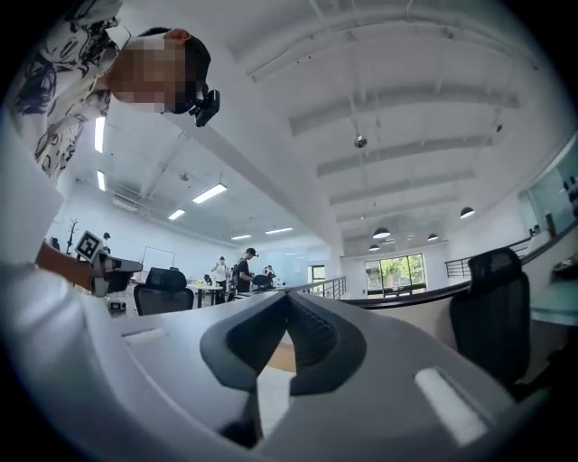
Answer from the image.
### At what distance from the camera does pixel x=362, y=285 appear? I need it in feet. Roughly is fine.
19 ft

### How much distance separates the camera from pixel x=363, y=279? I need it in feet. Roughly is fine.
19 ft

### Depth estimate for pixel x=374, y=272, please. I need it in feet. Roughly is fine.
19 ft

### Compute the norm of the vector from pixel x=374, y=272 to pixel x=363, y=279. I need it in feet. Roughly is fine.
2 ft

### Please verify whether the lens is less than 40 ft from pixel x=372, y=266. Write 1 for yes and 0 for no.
1

